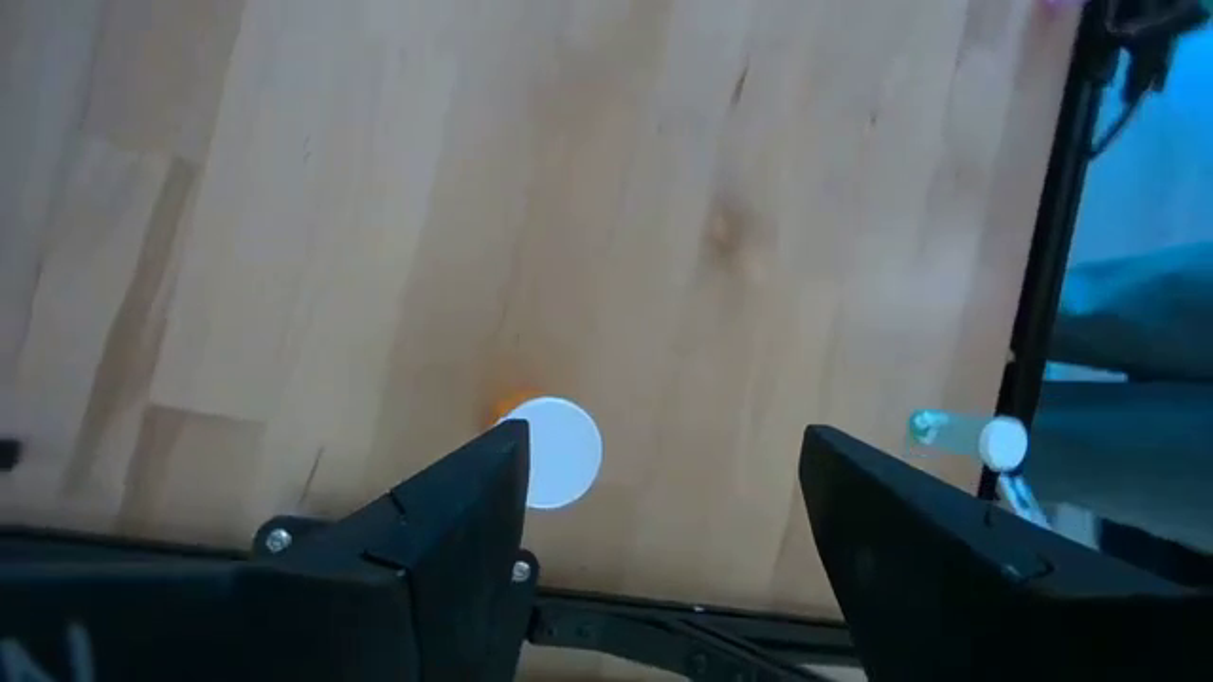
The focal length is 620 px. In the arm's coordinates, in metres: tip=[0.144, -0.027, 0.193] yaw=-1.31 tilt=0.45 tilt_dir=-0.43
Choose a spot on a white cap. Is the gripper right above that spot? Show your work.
White cap: at (552, 451)
Going straight down, the gripper lands at: (512, 382)
Offset right in the image: about 0.008 m
Offset up in the image: about -0.024 m
Image right, in the arm's axes = (cos(yaw), sin(yaw)) = (cos(-1.31), sin(-1.31)) = (0.258, -0.966)
Image up, in the arm's axes = (-sin(yaw), cos(yaw)) = (0.966, 0.258)
Move = offset right * image right + offset up * image up = 0.008 * (0.258, -0.966) + (-0.024) * (0.966, 0.258) = (-0.021, -0.014) m
Goal = tip + move = (0.144, -0.027) + (-0.021, -0.014) = (0.123, -0.041) m
Distance to move = sqrt((-0.021)^2 + (-0.014)^2) = 0.025 m
Lined up (within 0.02 m)? 0.025 >= 0.02, so no
